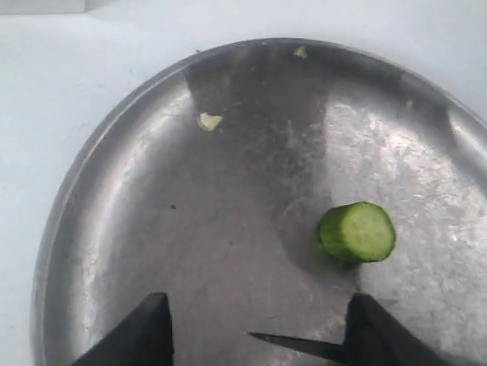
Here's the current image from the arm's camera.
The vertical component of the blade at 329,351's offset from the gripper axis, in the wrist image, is 2.0 inches down.
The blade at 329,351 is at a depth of 7.4 inches.
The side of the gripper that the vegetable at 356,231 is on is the right.
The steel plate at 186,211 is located 3.3 inches from the end effector's fingertips.
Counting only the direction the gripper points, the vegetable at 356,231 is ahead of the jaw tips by 3.3 inches.
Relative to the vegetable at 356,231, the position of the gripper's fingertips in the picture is lower.
